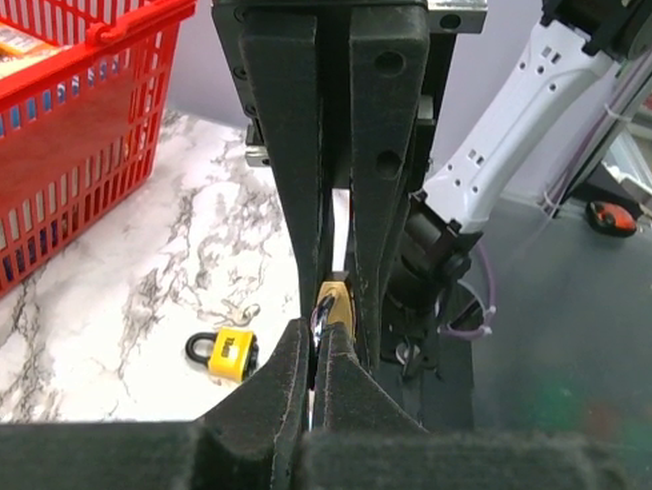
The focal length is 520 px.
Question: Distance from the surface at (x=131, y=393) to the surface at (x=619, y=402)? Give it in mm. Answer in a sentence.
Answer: Measured in 3D, the distance from the surface at (x=619, y=402) to the surface at (x=131, y=393) is 546 mm.

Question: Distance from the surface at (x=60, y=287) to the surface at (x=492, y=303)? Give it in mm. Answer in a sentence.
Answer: Measured in 3D, the distance from the surface at (x=492, y=303) to the surface at (x=60, y=287) is 500 mm.

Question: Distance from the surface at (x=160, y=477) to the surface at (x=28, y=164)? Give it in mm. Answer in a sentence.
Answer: Measured in 3D, the distance from the surface at (x=28, y=164) to the surface at (x=160, y=477) is 468 mm.

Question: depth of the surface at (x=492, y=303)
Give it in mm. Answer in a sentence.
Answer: The surface at (x=492, y=303) is at a depth of 661 mm.

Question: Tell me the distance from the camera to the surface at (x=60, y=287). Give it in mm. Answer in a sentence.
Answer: Relative to the camera, the surface at (x=60, y=287) sits at a depth of 530 mm.

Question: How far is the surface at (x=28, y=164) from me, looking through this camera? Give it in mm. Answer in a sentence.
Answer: The distance between the lens and the surface at (x=28, y=164) is 433 mm.

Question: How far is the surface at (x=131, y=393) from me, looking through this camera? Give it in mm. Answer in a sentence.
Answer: The distance between the lens and the surface at (x=131, y=393) is 471 mm.

